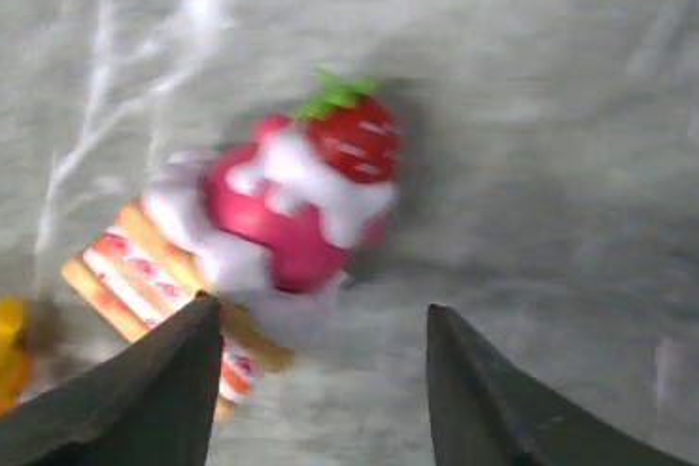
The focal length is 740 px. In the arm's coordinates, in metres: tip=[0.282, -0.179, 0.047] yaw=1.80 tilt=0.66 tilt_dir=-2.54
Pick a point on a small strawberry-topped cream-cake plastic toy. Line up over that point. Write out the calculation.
Small strawberry-topped cream-cake plastic toy: at (255, 225)
Where the gripper would land: (351, 286)
Offset right in the picture ~ -0.017 m
Offset up in the picture ~ 0.017 m
Picture right, in the arm's axes = (cos(yaw), sin(yaw)) = (cos(1.80), sin(1.80)) = (-0.227, 0.974)
Picture up, in the arm's axes = (-sin(yaw), cos(yaw)) = (-0.974, -0.227)
Move = offset right * picture right + offset up * picture up = -0.017 * (-0.227, 0.974) + 0.017 * (-0.974, -0.227) = (-0.013, -0.020) m
Target = tip + move = (0.282, -0.179) + (-0.013, -0.020) = (0.269, -0.199) m
Length of the move = sqrt((-0.013)**2 + (-0.020)**2) = 0.024 m
Lined up already (within 0.02 m)? 0.024 >= 0.02, so no
